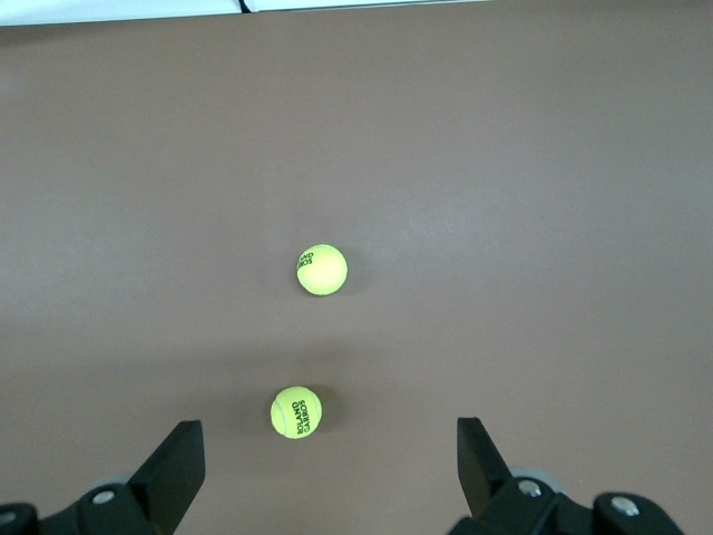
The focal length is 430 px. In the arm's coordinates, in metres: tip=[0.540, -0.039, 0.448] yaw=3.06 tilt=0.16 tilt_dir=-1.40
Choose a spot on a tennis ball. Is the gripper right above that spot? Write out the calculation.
Tennis ball: pixel (295, 412)
Spot straight below the gripper: (361, 321)
Gap right in the image ≈ -0.085 m
Gap up in the image ≈ -0.111 m
Image right, in the arm's axes = (cos(yaw), sin(yaw)) = (cos(3.06), sin(3.06)) = (-0.997, 0.082)
Image up, in the arm's axes = (-sin(yaw), cos(yaw)) = (-0.082, -0.997)
Move = gap right × image right + gap up × image up = -0.085 × (-0.997, 0.082) + (-0.111) × (-0.082, -0.997) = (0.094, 0.104) m
Target = tip + move = (0.540, -0.039) + (0.094, 0.104) = (0.634, 0.065) m
Distance to move = √(0.094² + 0.104²) = 0.140 m
Lined up (within 0.02 m)? 0.140 ≥ 0.02, so no
